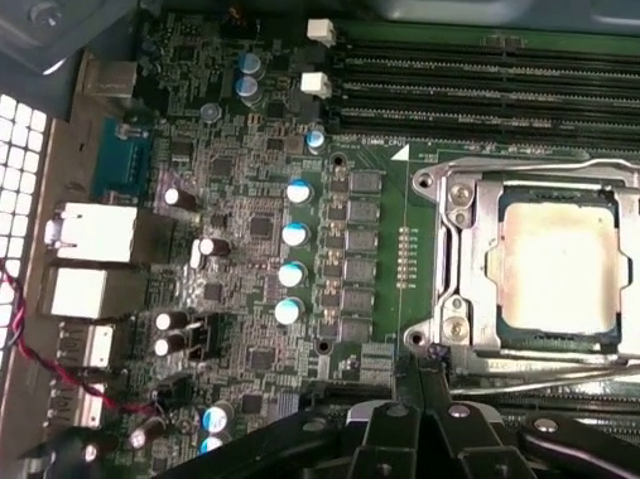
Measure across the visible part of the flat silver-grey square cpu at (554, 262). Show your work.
True size ≈ 4.4 cm
Edge pixels: (548, 332), (560, 204)
Apparent size = √((560 - 548)² + (332 - 204)²) = 129 px
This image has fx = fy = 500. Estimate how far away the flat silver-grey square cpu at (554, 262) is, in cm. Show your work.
Depth = focal length · true size / apparent size = 500 · 4.4 / 129 = 17.1 cm
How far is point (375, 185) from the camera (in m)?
0.179
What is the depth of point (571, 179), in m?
0.181
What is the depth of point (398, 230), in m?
0.182
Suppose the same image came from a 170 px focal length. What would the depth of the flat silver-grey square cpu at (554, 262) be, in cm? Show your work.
Depth = focal length · true size / apparent size = 170 · 4.4 / 129 = 5.8 cm
